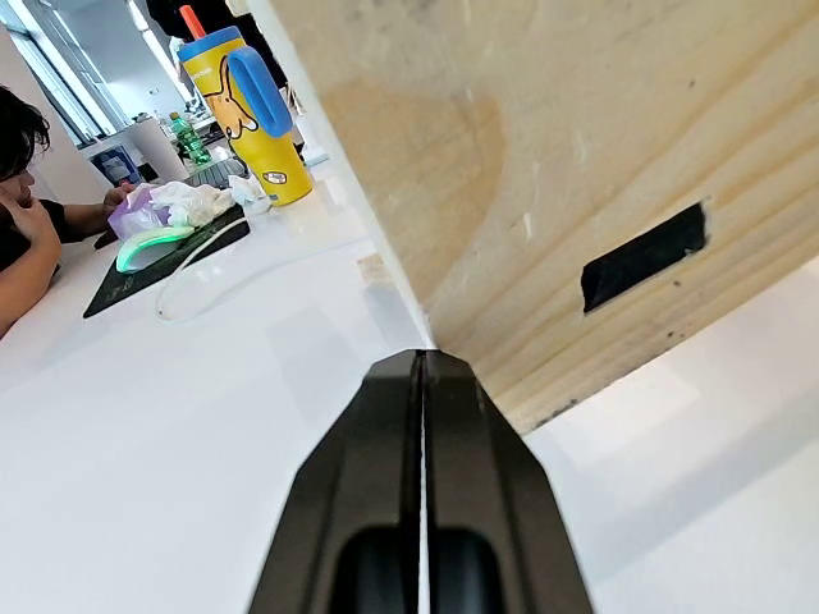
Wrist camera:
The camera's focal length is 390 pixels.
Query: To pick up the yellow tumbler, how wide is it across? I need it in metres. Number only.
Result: 0.090
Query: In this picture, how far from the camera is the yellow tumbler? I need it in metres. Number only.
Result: 0.475
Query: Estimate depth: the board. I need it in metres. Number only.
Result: 0.077
